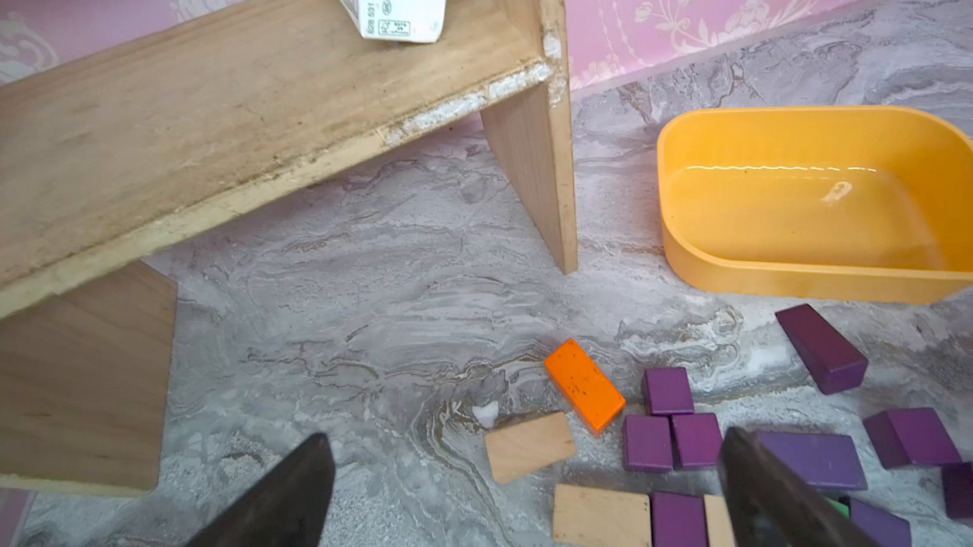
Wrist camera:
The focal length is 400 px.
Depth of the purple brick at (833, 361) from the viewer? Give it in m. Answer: 0.28
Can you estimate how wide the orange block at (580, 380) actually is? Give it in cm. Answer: 3
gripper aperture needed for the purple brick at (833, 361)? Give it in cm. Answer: 3
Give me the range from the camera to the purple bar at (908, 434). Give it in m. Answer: 0.25
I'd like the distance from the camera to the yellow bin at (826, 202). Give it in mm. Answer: 375
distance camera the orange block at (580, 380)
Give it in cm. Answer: 29
